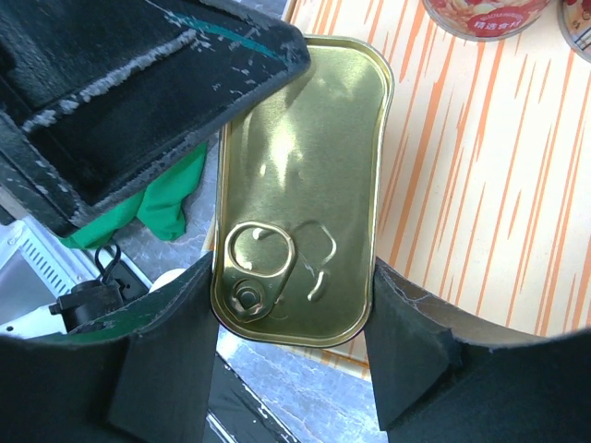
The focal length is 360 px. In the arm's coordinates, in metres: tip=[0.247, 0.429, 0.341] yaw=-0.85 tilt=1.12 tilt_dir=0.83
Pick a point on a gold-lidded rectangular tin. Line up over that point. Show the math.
Gold-lidded rectangular tin: pixel (294, 258)
Going straight down, the gripper lands at: (290, 263)
Gap right in the image ≈ 0.008 m
Gap up in the image ≈ -0.003 m
Image right, in the arm's axes = (cos(yaw), sin(yaw)) = (cos(-0.85), sin(-0.85)) = (0.660, -0.751)
Image up, in the arm's axes = (-sin(yaw), cos(yaw)) = (0.751, 0.660)
Move = gap right × image right + gap up × image up = 0.008 × (0.660, -0.751) + (-0.003) × (0.751, 0.660) = (0.003, -0.008) m
Goal = tip + move = (0.247, 0.429) + (0.003, -0.008) = (0.250, 0.421) m
Distance to move = √(0.003² + (-0.008)²) = 0.009 m
Already lined up (within 0.02 m)? 0.009 < 0.02, so yes
